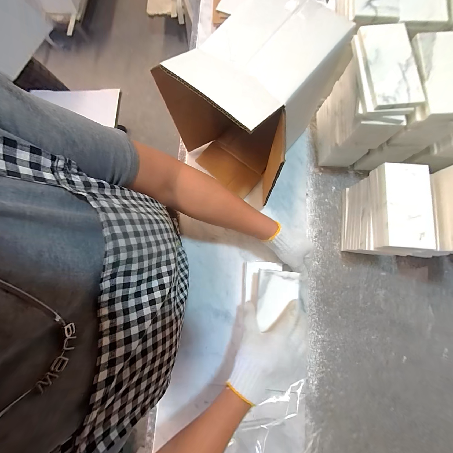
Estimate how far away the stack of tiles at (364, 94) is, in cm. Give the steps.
Opposite edges: (402, 23), (331, 167)
True span ≈ 33.7 cm
Apparent span = √((402 - 331)² + (167 - 23)²) = 161 px
Focal length ≈ 200 px
Depth = focal length · true span / apparent span = 200 · 33.7 / 161 = 41.9 cm
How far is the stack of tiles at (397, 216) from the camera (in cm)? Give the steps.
Opposite edges: (342, 210), (452, 210)
True span ≈ 22.4 cm
Apparent span = 452 - 342 = 110 px
Depth = focal length · true span / apparent span = 200 · 22.4 / 110 = 40.7 cm
